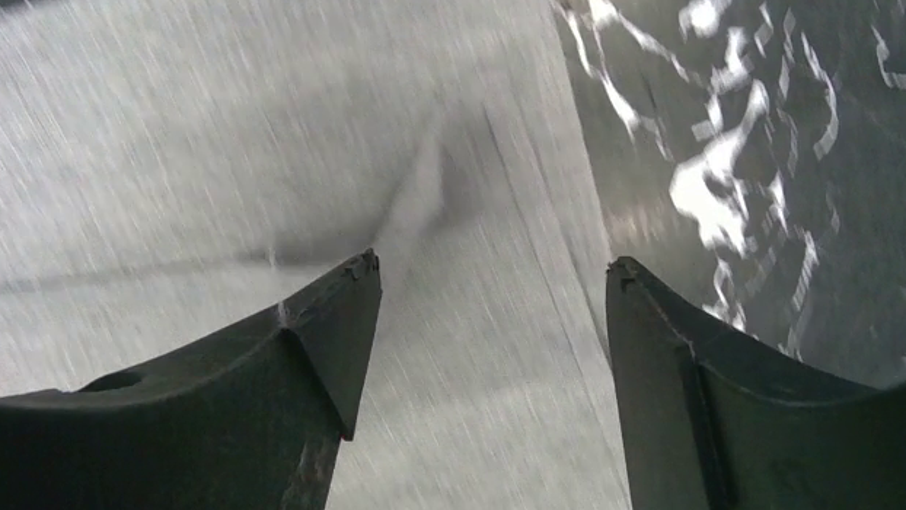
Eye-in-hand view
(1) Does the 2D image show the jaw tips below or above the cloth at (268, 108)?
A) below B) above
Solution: A
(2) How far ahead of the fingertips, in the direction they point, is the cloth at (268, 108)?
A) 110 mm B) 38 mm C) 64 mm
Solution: C
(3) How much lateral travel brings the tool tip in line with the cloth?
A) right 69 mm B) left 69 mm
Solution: B
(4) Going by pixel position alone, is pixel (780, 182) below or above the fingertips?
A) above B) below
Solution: A
